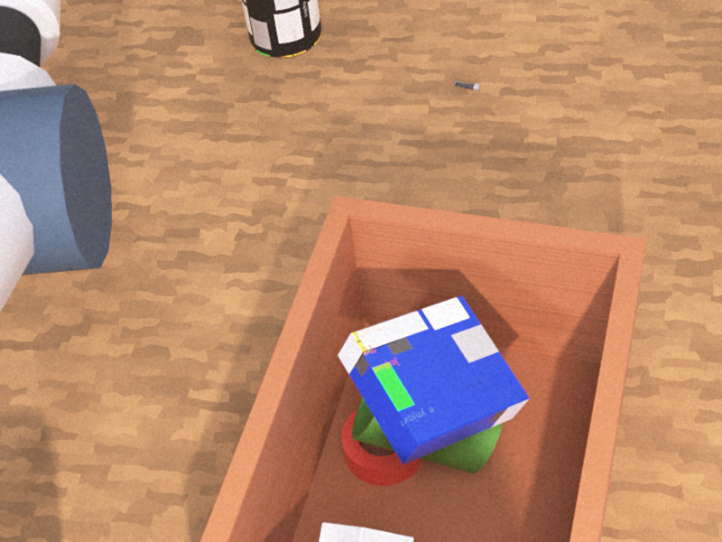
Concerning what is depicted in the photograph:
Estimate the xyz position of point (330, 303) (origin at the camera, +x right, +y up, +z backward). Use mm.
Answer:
(-19, -21, -750)

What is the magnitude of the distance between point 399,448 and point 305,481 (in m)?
0.108

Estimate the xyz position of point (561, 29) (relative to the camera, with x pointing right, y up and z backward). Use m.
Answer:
(0.178, 0.214, -1.049)

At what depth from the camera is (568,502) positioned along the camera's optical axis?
0.745m

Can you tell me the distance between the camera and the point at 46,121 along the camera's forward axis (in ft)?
2.021

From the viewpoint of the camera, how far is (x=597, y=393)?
0.657m

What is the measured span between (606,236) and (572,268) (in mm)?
31

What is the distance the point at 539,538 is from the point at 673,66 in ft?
1.517

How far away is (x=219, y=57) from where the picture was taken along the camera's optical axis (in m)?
1.066

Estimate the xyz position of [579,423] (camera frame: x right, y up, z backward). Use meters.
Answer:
(0.144, -0.100, -0.782)

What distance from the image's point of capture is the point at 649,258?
0.871m

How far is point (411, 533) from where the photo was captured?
2.430 feet

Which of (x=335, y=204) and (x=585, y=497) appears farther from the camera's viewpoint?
(x=335, y=204)

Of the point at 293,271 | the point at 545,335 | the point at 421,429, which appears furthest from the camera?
the point at 293,271

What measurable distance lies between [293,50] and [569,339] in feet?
1.308

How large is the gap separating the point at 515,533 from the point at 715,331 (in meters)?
0.212

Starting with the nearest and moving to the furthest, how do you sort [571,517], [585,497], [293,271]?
[585,497] → [571,517] → [293,271]

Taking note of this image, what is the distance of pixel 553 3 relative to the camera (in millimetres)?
1074

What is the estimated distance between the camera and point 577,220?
2.956 ft

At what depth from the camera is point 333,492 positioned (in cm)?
76.4

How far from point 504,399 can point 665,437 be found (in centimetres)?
14.7

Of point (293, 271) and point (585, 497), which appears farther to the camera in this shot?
point (293, 271)

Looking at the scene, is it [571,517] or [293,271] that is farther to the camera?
[293,271]
